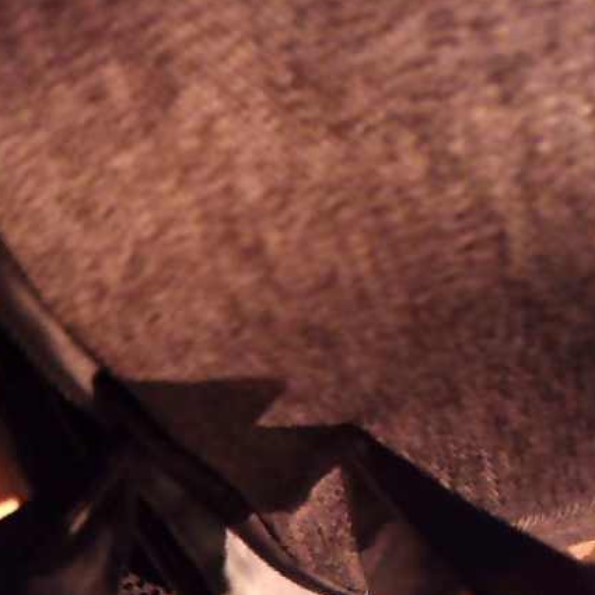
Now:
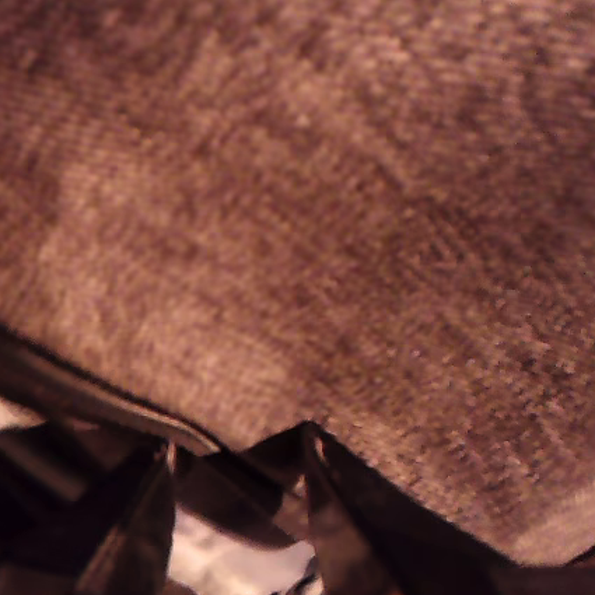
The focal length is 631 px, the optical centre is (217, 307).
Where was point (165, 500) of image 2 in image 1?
on the gripper
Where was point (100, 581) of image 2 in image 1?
on the gripper
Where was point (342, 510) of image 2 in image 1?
on the gripper
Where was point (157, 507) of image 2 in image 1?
on the gripper
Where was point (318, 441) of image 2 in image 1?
on the gripper
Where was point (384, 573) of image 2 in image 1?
on the gripper
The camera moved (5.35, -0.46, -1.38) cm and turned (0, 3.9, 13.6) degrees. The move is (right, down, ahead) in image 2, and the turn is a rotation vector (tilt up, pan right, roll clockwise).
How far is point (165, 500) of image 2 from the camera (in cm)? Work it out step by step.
In image 1: it moves with the camera, so can't triangulate
Depth ≈ 11.6 cm
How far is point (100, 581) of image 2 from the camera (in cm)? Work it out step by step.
In image 1: it moves with the camera, so can't triangulate
Depth ≈ 8.2 cm
